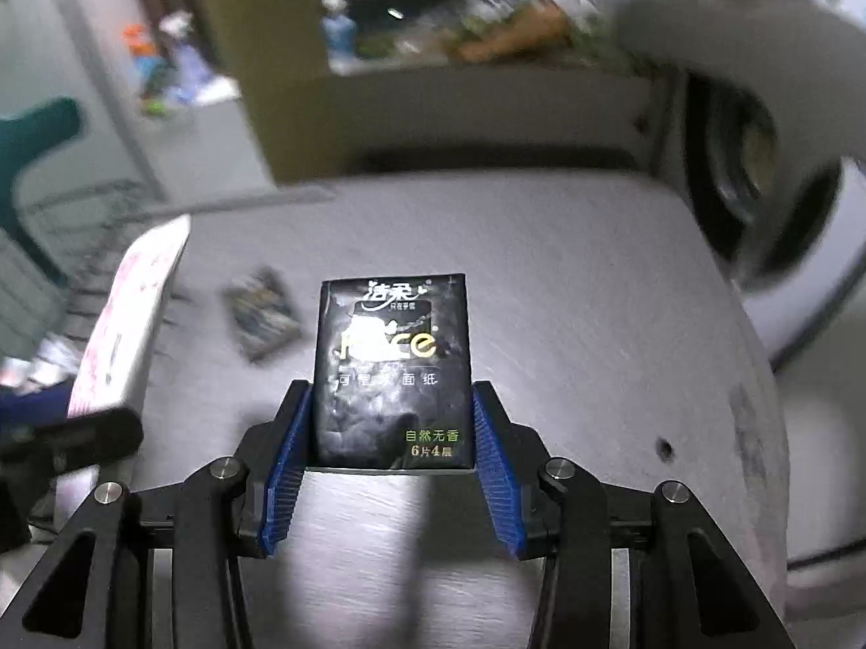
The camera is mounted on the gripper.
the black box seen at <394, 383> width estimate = 0.05 meters
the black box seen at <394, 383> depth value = 0.11 meters
